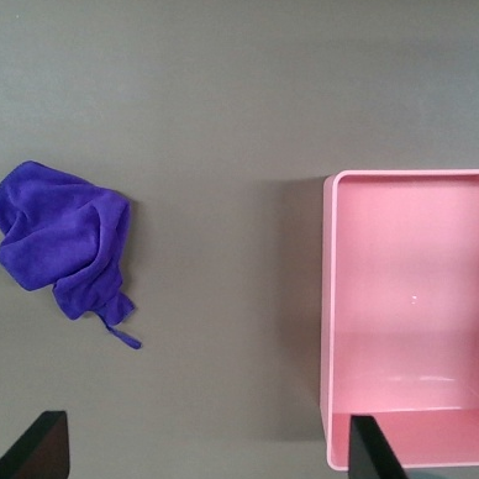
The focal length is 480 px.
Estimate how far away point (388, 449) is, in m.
0.126
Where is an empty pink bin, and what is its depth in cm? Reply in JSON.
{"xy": [326, 299], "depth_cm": 52.6}
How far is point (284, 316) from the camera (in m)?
0.582
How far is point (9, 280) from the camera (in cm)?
56.9
